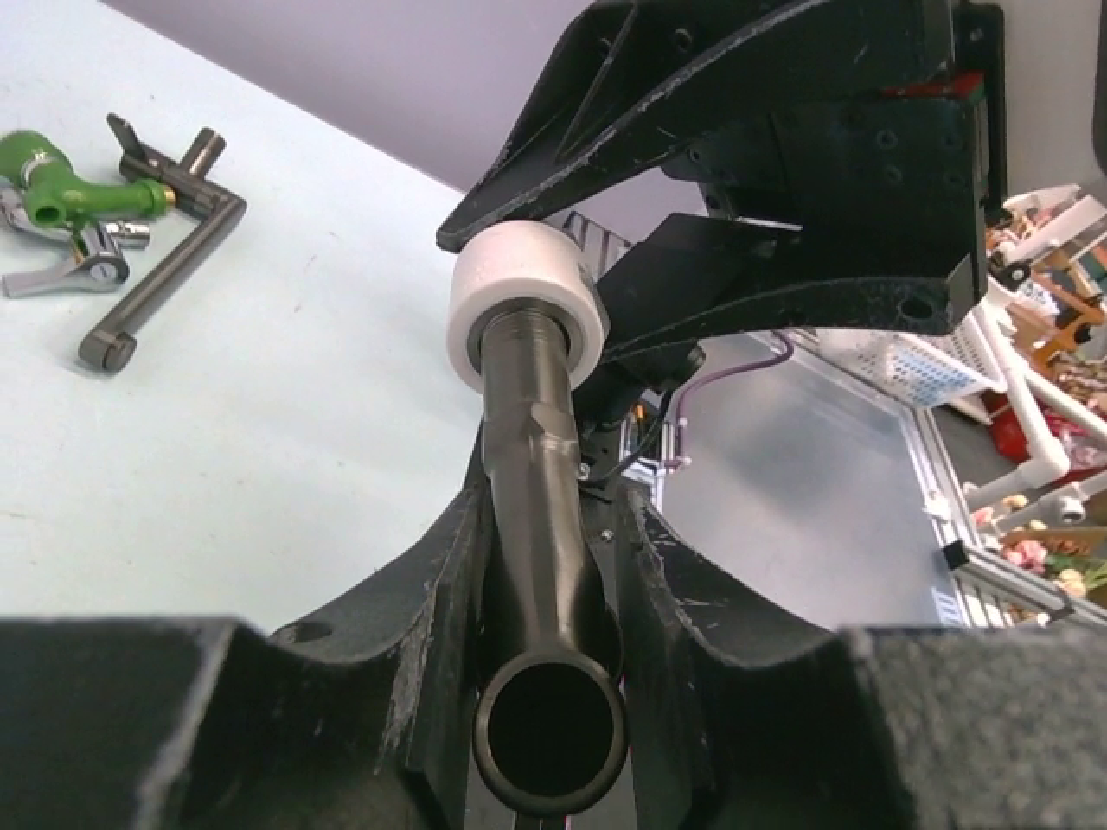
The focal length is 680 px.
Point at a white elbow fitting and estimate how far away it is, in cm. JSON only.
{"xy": [516, 263], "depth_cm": 15.6}
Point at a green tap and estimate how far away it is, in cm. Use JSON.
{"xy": [59, 197], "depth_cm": 43.0}
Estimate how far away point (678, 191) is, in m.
0.79
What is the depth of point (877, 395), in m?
0.92
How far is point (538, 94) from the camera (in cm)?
19.1
